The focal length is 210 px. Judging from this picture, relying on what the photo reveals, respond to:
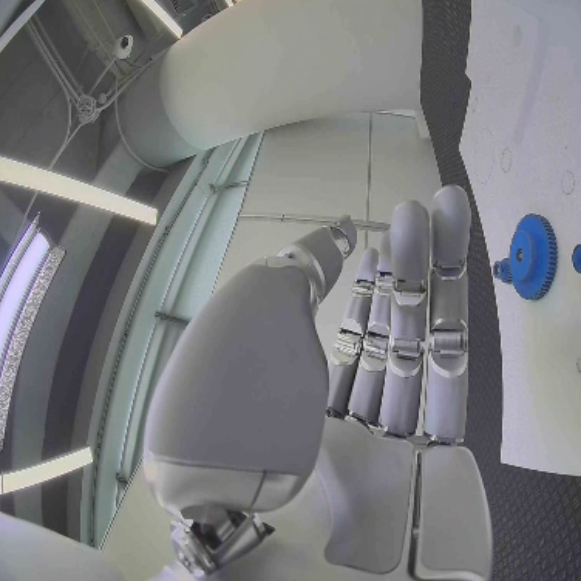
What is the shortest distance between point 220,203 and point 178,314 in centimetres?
92.2

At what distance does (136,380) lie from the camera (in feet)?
5.128

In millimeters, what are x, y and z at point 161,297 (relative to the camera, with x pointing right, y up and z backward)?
(-1194, -46, -1747)

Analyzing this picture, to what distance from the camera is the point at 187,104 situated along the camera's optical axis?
1095 mm

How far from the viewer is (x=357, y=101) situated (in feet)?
2.909

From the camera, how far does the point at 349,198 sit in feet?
4.000

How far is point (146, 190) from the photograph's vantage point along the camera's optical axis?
1.606 metres

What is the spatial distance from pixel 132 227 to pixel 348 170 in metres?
1.847

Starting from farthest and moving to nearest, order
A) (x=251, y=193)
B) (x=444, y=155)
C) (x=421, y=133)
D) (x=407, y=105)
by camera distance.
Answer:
(x=251, y=193) → (x=421, y=133) → (x=407, y=105) → (x=444, y=155)

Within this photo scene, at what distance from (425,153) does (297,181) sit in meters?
0.908

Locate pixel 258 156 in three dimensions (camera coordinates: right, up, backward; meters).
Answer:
(-0.275, 0.899, -1.633)

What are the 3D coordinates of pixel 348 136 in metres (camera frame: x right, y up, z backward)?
(0.419, 0.922, -1.374)

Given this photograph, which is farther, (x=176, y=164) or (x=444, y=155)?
(x=176, y=164)

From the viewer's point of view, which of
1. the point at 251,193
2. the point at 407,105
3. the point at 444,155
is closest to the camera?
the point at 444,155

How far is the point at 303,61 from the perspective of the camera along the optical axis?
2.584 feet

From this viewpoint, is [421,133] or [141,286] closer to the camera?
[421,133]

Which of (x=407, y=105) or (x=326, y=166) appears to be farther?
(x=326, y=166)

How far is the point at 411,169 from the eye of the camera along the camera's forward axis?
3.699ft

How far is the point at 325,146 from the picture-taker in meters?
1.421

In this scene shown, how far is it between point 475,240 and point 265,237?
1.228 metres

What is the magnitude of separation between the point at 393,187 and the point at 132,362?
7.539ft

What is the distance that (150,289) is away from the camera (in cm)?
164.5

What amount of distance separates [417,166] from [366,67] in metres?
0.642
